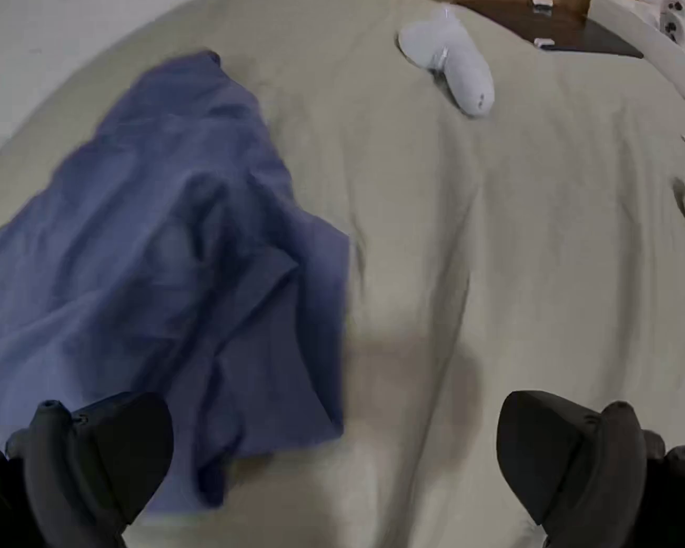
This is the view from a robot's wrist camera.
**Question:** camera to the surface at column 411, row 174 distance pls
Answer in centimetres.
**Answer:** 16.6 cm

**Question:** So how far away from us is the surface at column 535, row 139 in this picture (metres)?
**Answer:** 0.166 m

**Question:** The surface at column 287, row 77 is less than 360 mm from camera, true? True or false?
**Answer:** True

